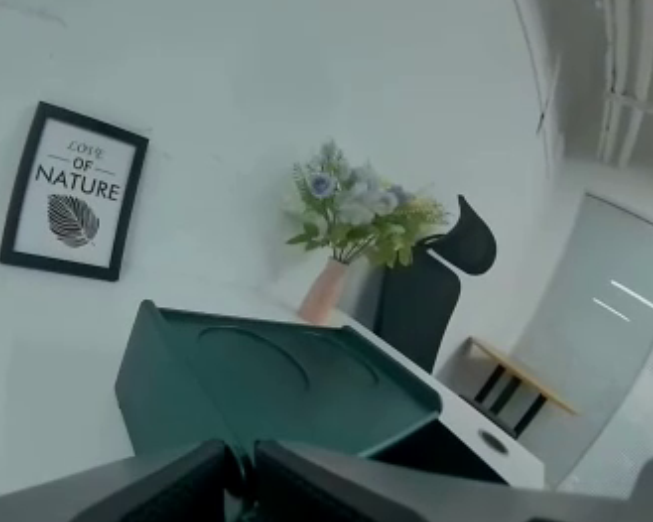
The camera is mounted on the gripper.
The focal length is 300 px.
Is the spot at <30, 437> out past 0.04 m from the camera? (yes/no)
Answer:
Yes
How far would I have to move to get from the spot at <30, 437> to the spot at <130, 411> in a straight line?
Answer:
0.06 m
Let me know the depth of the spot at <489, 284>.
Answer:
1.97 m
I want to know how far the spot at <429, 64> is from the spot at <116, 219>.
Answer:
0.81 m
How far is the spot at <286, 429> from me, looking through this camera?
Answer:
0.14 m
